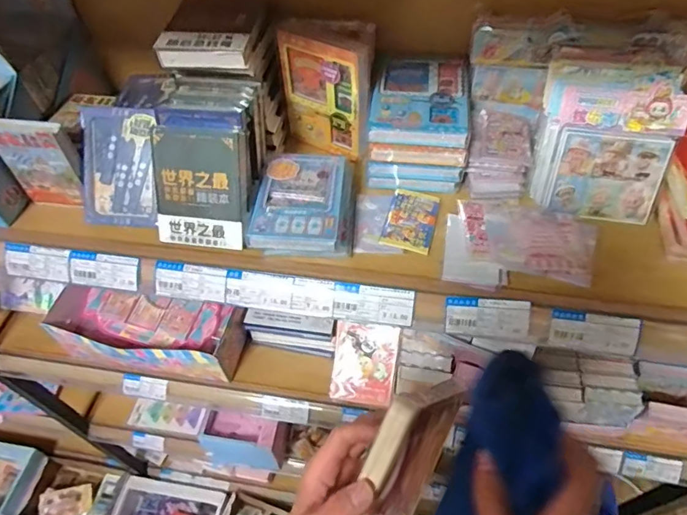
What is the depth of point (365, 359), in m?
0.746
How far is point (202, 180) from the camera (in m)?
0.473
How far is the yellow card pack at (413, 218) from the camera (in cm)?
52.5
